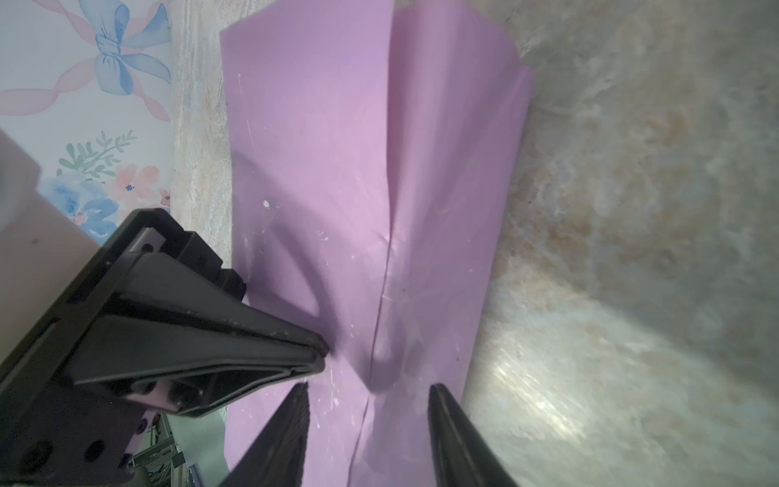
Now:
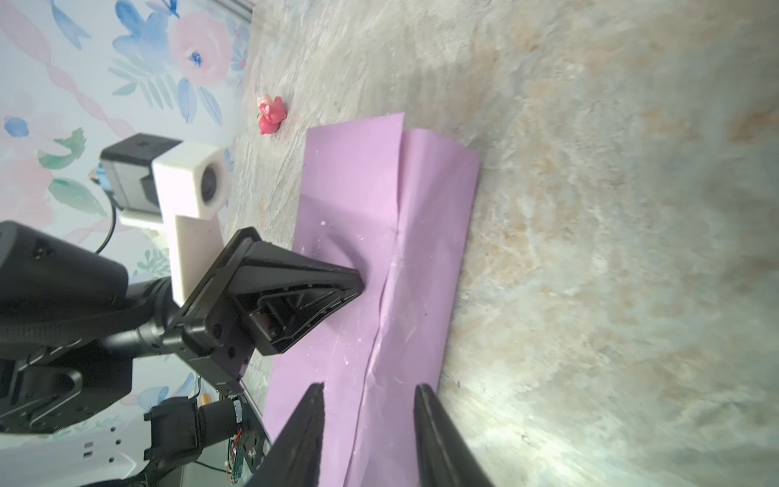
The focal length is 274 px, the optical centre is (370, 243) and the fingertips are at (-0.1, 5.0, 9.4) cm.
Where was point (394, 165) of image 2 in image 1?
[382, 98]
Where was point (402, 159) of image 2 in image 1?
[397, 84]
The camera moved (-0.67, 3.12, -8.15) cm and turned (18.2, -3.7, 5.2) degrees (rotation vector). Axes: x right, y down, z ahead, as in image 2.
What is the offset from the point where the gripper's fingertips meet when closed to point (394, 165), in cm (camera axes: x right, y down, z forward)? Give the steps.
In image 1: (382, 98)
Lens distortion: small
Corrected for the turn = (382, 98) rotated by (-18.2, 3.7, -5.2) degrees = (390, 195)
Parallax in y = 195 - 165 = 30 px
Pixels from centre = 195 - 243 = -48 px
Depth = (focal length * move down - pixels from centre * move ahead) / parallax = (274 * 3.12 - (-48) * (-8.15)) / 30 = (854.88 - 391.2) / 30 = 463.68 / 30 = 15.5 cm
Right of the camera ~ 1.4 cm
Down from the camera ~ -4.2 cm
From the fingertips = (right, down, depth) - fingertips = (1.4, -4.2, 15.5) - (-0.1, 5.0, 9.4) = (1.5, -9.2, 6.1) cm
Would closing now pinch that exact spot? no
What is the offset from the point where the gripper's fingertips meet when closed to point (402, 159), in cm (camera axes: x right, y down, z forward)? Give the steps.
In image 1: (397, 84)
Lens distortion: small
Corrected for the turn = (397, 84) rotated by (-18.2, 3.7, -5.2) degrees = (402, 182)
Parallax in y = 182 - 159 = 23 px
Pixels from centre = 182 - 243 = -61 px
Depth = (focal length * move down - pixels from centre * move ahead) / parallax = (274 * 3.12 - (-61) * (-8.15)) / 23 = (854.88 - 497.15) / 23 = 357.73 / 23 = 15.6 cm
Right of the camera ~ 1.8 cm
Down from the camera ~ -4.5 cm
From the fingertips = (right, down, depth) - fingertips = (1.8, -4.5, 15.6) - (-0.1, 5.0, 9.4) = (1.9, -9.5, 6.2) cm
Would closing now pinch that exact spot? no
